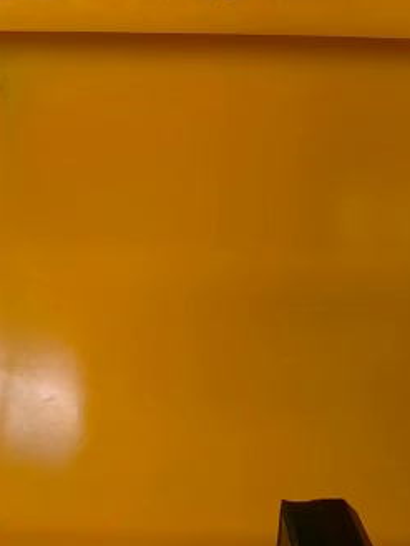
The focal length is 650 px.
Prompt: How much distance separates the camera from the yellow bin located at (171, 249) (inches)?
Response: 9.5

Prompt: Distance from the spot at (72, 156) to the yellow bin located at (171, 249) (inches)?
Response: 2.0

Prompt: Distance, the spot at (284, 419) to the spot at (367, 102) (inches)?
Response: 5.2

Prompt: Give me the range from the camera to the spot at (346, 223). Use inches.
Response: 9.5

